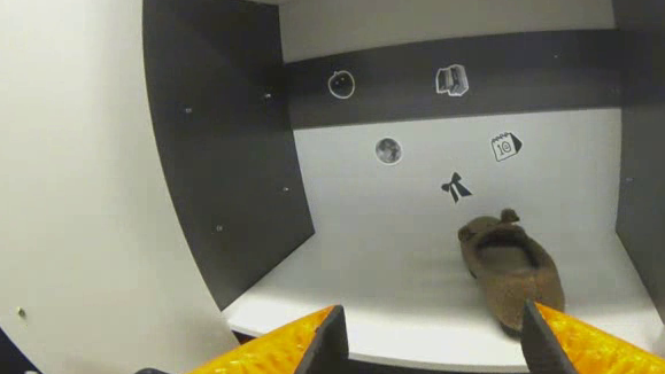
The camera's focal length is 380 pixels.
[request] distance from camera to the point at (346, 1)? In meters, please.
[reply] roughly 0.482m
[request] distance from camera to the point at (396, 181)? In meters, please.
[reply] roughly 0.547m
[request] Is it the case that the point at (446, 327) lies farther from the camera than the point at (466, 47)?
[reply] no
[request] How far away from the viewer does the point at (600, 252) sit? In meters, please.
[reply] roughly 0.369m
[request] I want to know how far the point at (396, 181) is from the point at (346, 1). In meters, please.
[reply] roughly 0.322m
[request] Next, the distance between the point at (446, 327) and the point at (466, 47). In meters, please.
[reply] roughly 0.395m
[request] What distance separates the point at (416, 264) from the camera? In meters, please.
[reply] roughly 0.472m
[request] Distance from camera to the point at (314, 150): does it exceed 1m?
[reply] no
